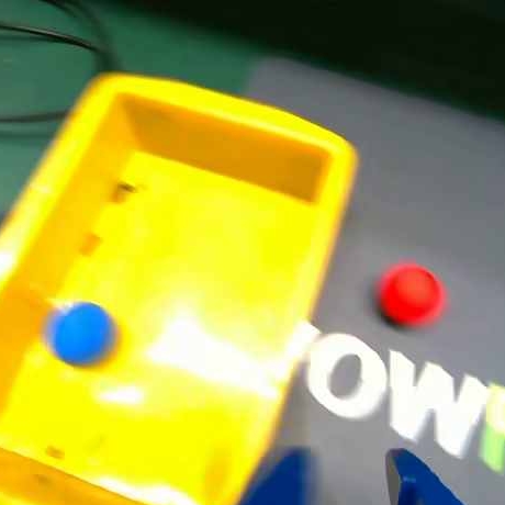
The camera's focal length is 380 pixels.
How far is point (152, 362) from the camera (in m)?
0.214
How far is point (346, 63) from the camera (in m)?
0.291
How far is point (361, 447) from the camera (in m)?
0.201
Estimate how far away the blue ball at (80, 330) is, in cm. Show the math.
True span ≈ 3.3 cm
Endpoints: (80, 302), (80, 366)
Span in the image = 366 − 302 = 64 px
Distance from the camera = focal length × true span ÷ span in the image = 380 × 3.3 ÷ 64 = 19.6 cm
